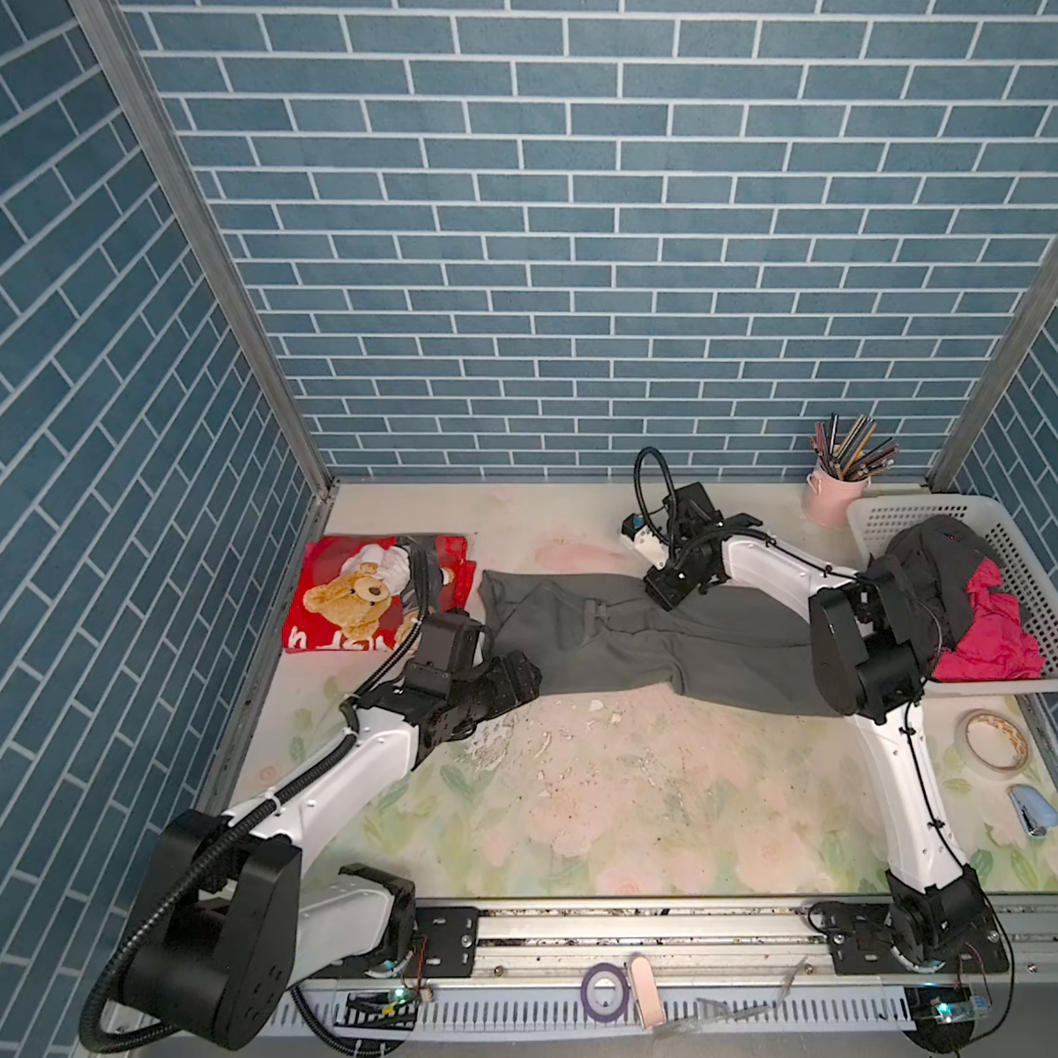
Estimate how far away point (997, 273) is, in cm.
96.1
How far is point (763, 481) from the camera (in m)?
1.262
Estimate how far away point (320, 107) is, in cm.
78.7
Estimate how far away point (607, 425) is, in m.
1.174
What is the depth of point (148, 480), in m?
0.798
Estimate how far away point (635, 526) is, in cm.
98.2
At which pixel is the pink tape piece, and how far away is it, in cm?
(645, 985), 69.9 cm
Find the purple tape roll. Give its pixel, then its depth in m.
(603, 966), 0.741 m
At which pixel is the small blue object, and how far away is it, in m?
(1036, 815), 0.825 m
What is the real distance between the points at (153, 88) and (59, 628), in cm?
63.4
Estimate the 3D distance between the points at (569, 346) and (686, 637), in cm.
50.3
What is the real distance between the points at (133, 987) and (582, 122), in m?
0.925
